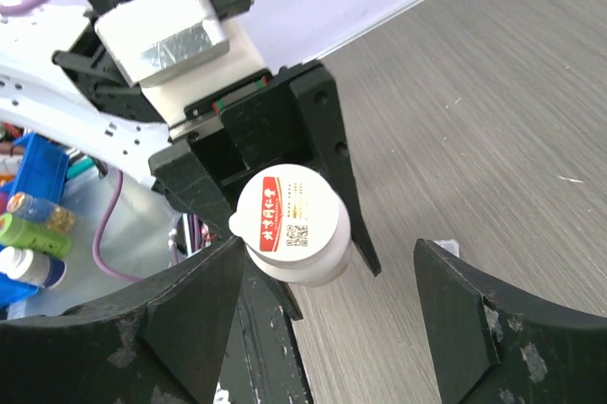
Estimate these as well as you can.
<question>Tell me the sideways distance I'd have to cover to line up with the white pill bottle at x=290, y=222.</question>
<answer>13 millimetres left</answer>
